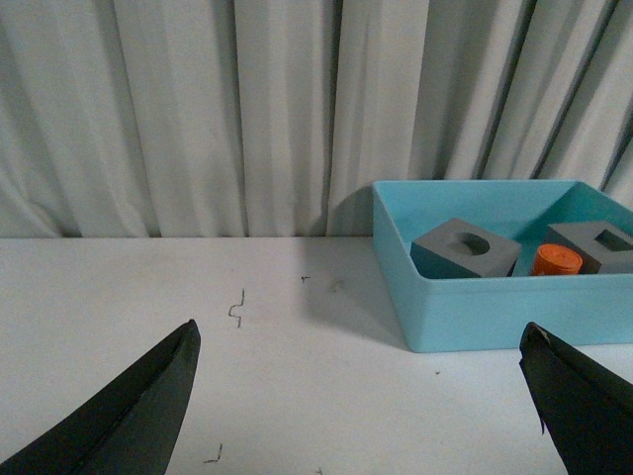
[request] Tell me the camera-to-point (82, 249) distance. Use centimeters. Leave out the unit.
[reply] 58.2
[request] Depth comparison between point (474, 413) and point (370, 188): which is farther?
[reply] point (370, 188)
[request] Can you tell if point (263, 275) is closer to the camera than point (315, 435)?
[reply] no
